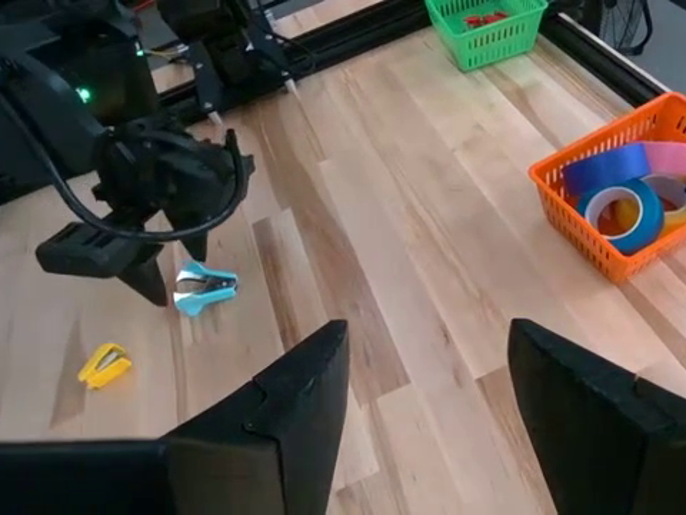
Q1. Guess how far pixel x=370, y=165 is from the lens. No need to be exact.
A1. Somewhere near 0.50 m.

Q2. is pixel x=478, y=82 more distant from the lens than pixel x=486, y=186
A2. Yes

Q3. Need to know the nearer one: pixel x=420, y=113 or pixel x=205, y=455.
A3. Should be pixel x=205, y=455.

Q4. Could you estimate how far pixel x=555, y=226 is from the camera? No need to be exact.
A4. Approximately 0.39 m.

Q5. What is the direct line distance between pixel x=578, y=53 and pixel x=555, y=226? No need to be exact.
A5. Looks like 0.25 m.

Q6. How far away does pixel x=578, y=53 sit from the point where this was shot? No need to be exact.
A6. 0.50 m.

